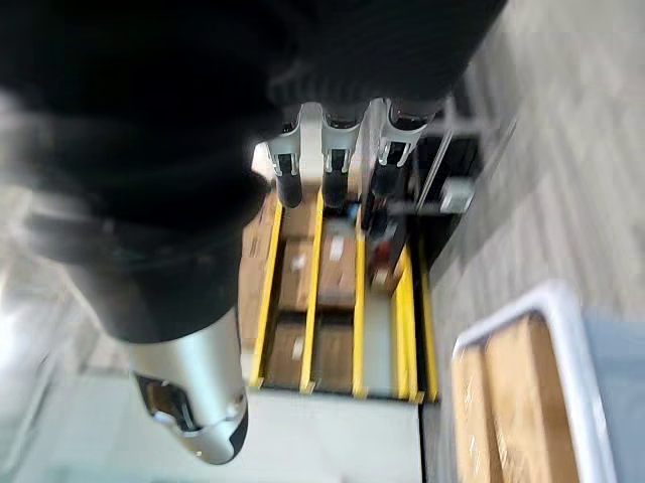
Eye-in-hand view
- Which is farther from the spot the photo was taken from, the spot at (625, 70) or the spot at (145, 272)?
- I think the spot at (625, 70).
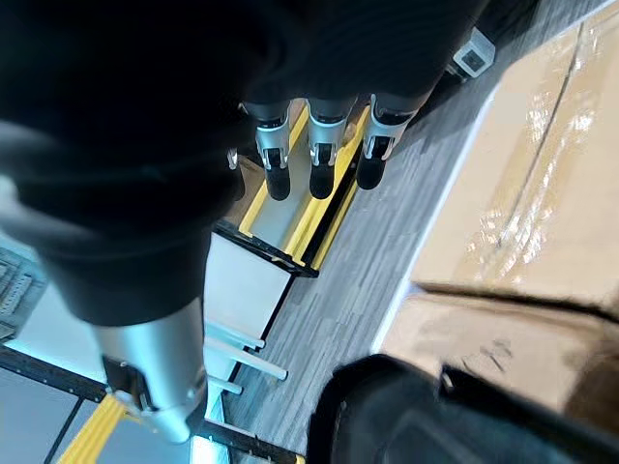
- Which is farther from the spot the photo was taken from, the spot at (301, 92) or the spot at (314, 339)?
- I think the spot at (314, 339).
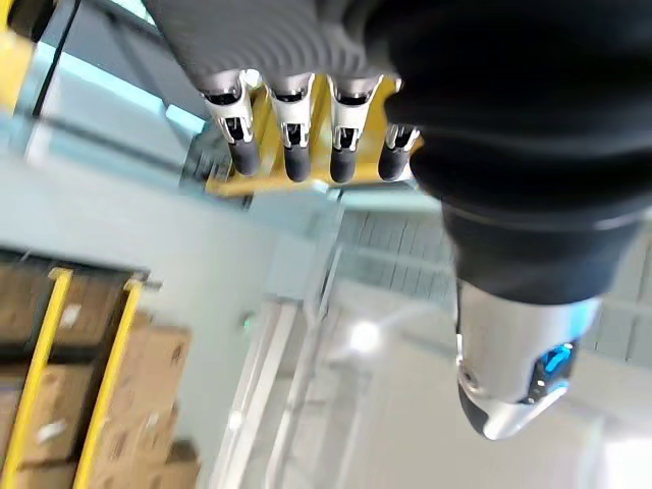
- Which is farther from the spot the photo was taken from, the spot at (410, 83) or the spot at (622, 423)?
- I think the spot at (622, 423).
